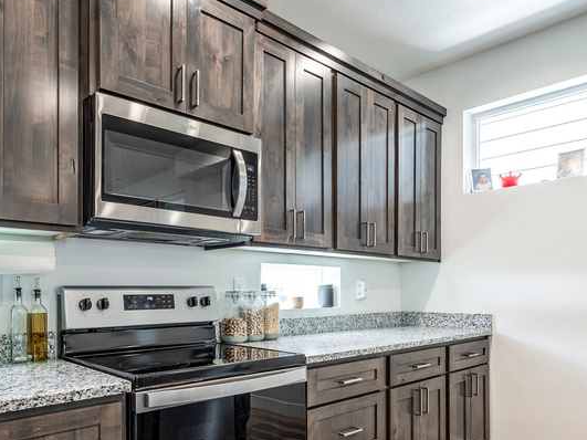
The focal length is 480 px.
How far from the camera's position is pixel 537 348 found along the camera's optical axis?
3.24 m

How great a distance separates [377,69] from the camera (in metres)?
3.88

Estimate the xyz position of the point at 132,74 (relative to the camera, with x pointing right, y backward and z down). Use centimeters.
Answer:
(-59, -174, -52)

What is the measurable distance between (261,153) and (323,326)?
1336 mm

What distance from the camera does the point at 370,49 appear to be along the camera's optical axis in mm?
3505

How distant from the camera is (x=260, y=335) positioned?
250 centimetres

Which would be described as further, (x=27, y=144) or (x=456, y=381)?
(x=456, y=381)

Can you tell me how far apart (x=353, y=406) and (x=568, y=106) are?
246cm

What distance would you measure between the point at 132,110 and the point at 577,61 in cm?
282

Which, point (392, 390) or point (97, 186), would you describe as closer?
point (97, 186)

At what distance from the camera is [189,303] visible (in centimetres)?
225

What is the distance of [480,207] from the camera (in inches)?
141

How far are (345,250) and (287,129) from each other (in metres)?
0.77

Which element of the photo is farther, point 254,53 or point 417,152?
point 417,152

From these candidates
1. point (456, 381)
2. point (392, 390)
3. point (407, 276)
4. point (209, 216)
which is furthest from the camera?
point (407, 276)

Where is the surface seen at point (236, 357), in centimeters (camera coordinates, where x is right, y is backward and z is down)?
(-23, -183, 54)

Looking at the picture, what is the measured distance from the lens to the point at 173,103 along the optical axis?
1859 mm

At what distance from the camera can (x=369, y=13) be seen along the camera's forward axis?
3.03 metres

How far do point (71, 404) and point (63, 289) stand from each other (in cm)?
72

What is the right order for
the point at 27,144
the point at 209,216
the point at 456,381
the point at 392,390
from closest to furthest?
the point at 27,144 → the point at 209,216 → the point at 392,390 → the point at 456,381

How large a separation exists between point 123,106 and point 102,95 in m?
0.08

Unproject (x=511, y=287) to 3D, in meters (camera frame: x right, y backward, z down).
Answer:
(1.39, -3.38, 0.47)

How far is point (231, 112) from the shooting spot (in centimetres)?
208
